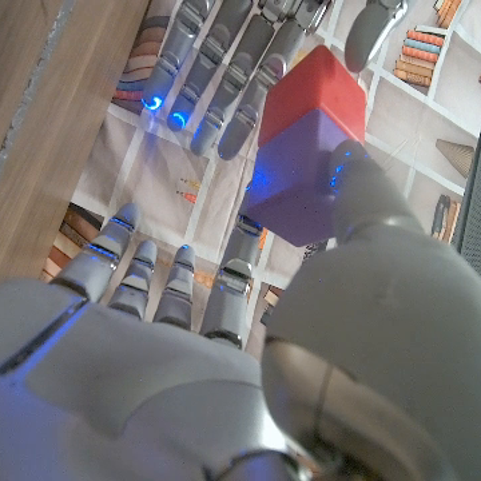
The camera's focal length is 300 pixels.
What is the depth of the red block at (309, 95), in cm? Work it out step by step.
True span ≈ 4.8 cm
Opposite edges: (267, 97), (363, 93)
Apparent span = sqrt((363 - 267)^2 + (97 - 93)^2) = 96 px
Distance = focal length * true span / apparent span = 300 * 4.8 / 96 = 15.0 cm
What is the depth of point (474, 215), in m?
1.256
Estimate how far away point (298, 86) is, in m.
0.150
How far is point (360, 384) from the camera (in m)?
0.045
